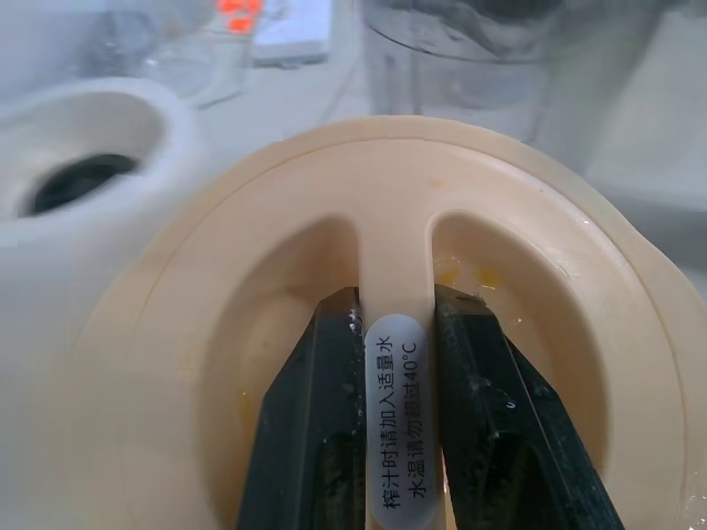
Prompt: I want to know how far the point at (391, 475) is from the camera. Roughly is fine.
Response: 7 centimetres

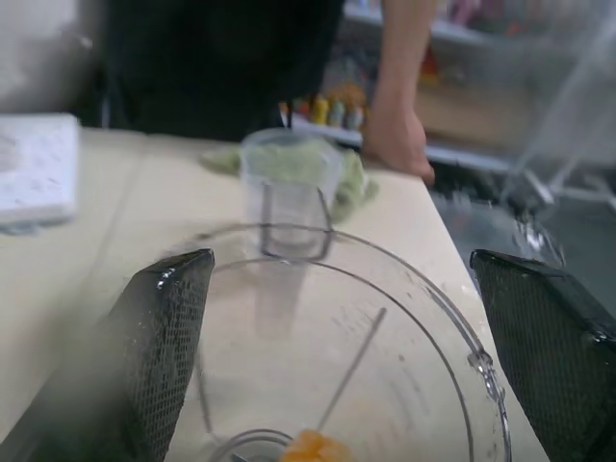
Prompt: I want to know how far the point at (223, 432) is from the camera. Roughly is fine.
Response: 24 centimetres

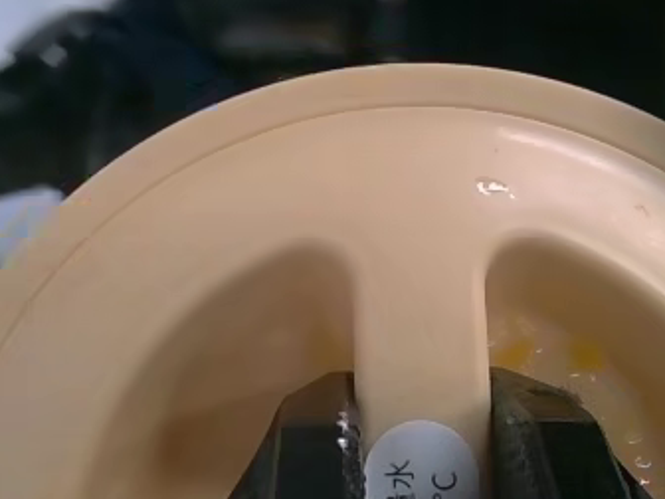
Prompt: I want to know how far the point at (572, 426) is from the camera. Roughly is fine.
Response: 8 centimetres

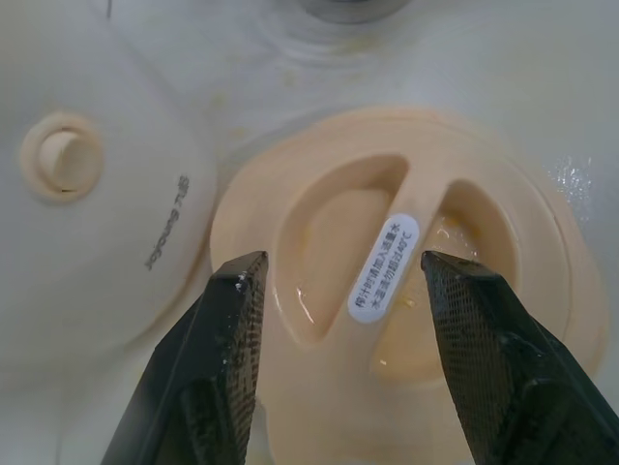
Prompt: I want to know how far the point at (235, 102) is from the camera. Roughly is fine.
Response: 19 centimetres

